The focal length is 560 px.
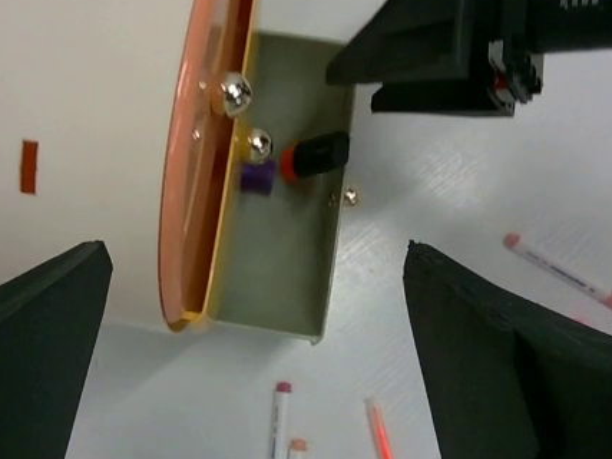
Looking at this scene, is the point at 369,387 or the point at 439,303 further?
the point at 369,387

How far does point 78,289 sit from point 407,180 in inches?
15.43

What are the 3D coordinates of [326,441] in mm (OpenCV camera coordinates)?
(15, 162, 445)

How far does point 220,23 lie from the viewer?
0.27 metres

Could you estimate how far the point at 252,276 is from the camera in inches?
17.28

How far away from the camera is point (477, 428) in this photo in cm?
10.2

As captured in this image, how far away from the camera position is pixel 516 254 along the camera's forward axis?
1.596ft

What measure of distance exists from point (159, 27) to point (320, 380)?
0.31 metres

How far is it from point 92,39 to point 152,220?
0.259ft

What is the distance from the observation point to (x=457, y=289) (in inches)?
4.36

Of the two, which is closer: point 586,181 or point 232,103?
point 232,103

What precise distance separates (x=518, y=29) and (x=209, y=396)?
336 mm

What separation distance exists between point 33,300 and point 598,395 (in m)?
0.09

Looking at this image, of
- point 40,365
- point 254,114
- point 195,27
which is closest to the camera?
point 40,365

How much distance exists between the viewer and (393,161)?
1.611 feet

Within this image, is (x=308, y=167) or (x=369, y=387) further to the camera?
(x=369, y=387)

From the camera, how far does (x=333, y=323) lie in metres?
0.46

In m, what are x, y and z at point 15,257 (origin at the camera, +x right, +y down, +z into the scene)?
(-0.130, 0.013, 0.245)

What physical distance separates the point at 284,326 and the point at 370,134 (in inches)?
7.97

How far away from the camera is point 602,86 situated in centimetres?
52.4

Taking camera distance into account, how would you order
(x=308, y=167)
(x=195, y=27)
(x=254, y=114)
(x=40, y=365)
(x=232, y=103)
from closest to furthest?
1. (x=40, y=365)
2. (x=195, y=27)
3. (x=232, y=103)
4. (x=308, y=167)
5. (x=254, y=114)

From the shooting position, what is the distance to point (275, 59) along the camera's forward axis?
1.365 feet

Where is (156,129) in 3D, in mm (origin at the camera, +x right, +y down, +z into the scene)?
(-60, -40, 221)
